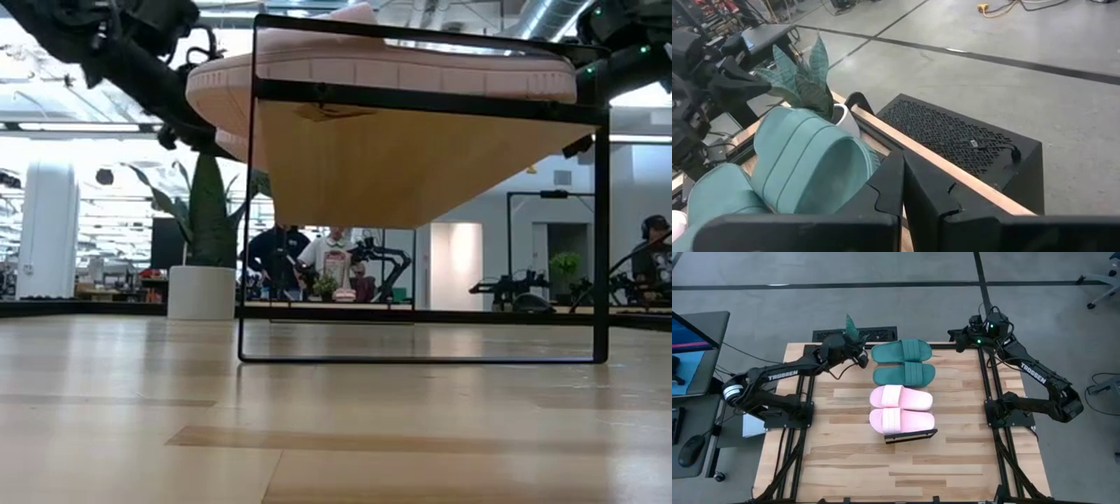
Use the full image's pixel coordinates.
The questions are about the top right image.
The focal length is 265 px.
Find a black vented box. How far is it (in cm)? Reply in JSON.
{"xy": [965, 137], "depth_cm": 82.1}
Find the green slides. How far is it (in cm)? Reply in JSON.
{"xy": [812, 162], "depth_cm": 22.8}
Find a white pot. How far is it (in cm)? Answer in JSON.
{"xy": [840, 115], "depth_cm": 57.0}
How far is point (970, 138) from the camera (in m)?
0.81
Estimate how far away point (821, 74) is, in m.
0.53
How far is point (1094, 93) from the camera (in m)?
1.46
